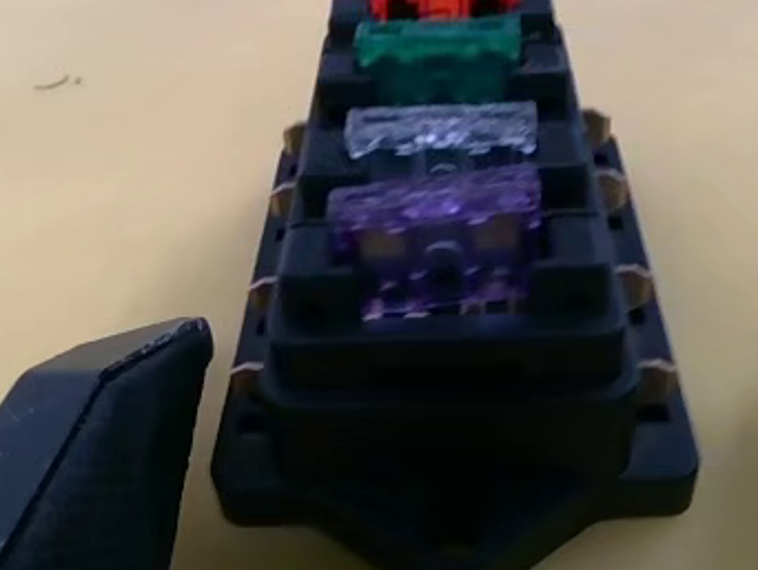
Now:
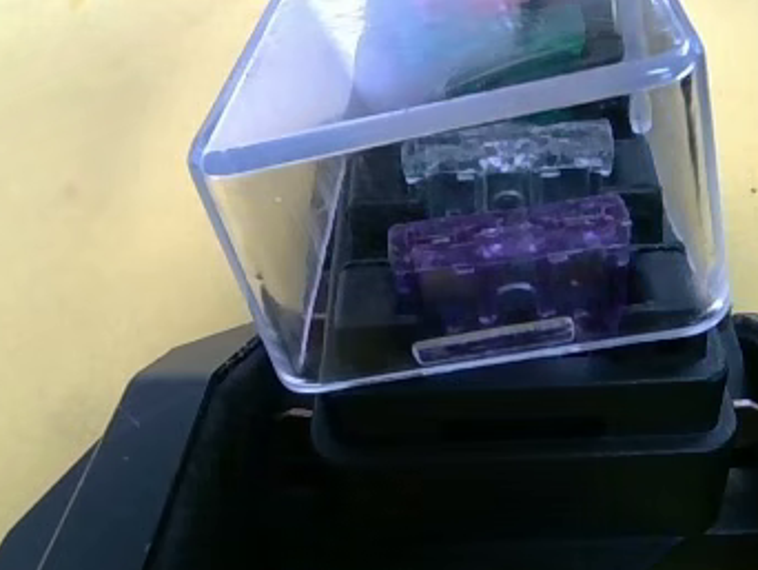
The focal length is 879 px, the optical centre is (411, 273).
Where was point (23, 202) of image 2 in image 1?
hidden
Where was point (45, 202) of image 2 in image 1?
hidden
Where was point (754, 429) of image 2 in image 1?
on the gripper
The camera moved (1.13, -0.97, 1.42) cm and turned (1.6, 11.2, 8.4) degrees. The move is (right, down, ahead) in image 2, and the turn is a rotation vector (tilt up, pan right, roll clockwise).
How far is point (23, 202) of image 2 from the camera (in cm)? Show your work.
In image 1: hidden, so can't triangulate
Depth by eye ≈ 14.1 cm
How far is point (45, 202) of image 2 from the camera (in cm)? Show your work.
In image 1: hidden, so can't triangulate
Depth by eye ≈ 14.1 cm
